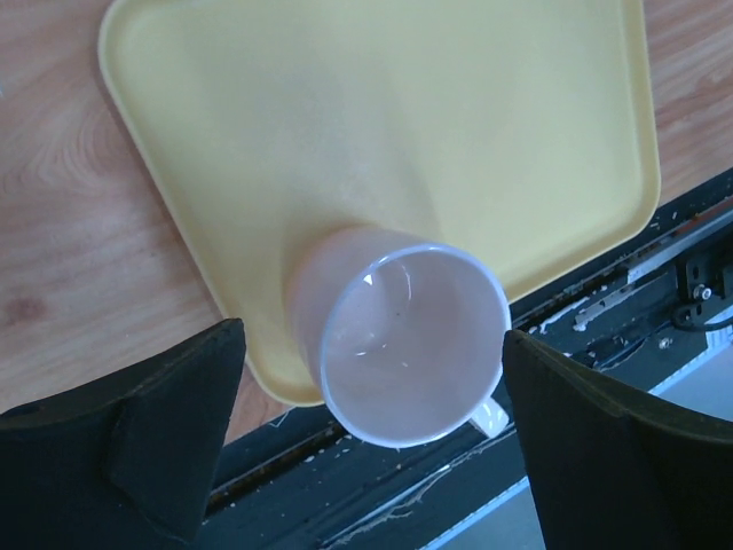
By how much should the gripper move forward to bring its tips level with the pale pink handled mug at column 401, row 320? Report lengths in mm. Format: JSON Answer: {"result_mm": 72}
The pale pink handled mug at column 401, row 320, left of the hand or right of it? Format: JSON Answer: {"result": "right"}
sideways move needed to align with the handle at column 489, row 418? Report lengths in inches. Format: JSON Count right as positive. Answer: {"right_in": 2.3}
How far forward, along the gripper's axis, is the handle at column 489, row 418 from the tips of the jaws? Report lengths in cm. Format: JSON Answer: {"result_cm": 0.8}
